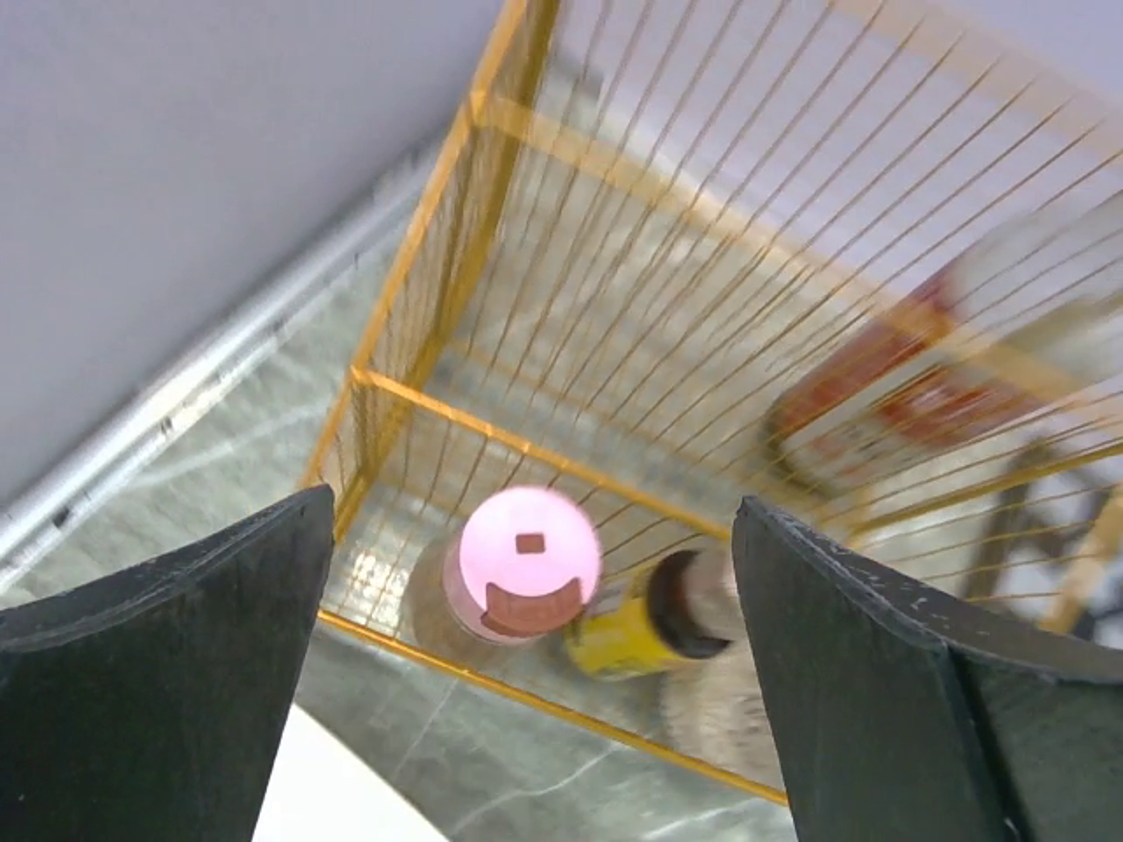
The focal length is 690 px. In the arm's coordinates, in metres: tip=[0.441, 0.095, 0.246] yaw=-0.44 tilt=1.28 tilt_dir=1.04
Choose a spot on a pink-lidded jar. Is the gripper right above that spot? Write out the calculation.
Pink-lidded jar: at (523, 562)
Going straight down, the gripper lands at: (475, 567)
Error right in the picture ≈ 0.015 m
Error up in the picture ≈ 0.003 m
Picture right, in the arm's axes = (cos(yaw), sin(yaw)) = (cos(-0.44), sin(-0.44)) = (0.905, -0.426)
Picture up, in the arm's axes = (-sin(yaw), cos(yaw)) = (0.426, 0.905)
Move = error right · picture right + error up · picture up = 0.015 · (0.905, -0.426) + 0.003 · (0.426, 0.905) = (0.015, -0.004) m
Goal = tip + move = (0.441, 0.095) + (0.015, -0.004) = (0.456, 0.091) m
Distance to move = √(0.015² + (-0.004)²) = 0.016 m
Lined up (within 0.02 m)? 0.016 < 0.02, so yes
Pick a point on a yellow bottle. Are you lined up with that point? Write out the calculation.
Yellow bottle: at (641, 637)
Going straight down, the gripper lands at: (475, 567)
Error right in the picture ≈ 0.061 m
Error up in the picture ≈ -0.018 m
Picture right, in the arm's axes = (cos(yaw), sin(yaw)) = (cos(-0.44), sin(-0.44)) = (0.905, -0.426)
Picture up, in the arm's axes = (-sin(yaw), cos(yaw)) = (0.426, 0.905)
Move = error right · picture right + error up · picture up = 0.061 · (0.905, -0.426) + (-0.018) · (0.426, 0.905) = (0.048, -0.042) m
Goal = tip + move = (0.441, 0.095) + (0.048, -0.042) = (0.489, 0.053) m
Distance to move = √(0.048² + (-0.042)²) = 0.064 m
Lined up (within 0.02 m)? 0.064 ≥ 0.02, so no
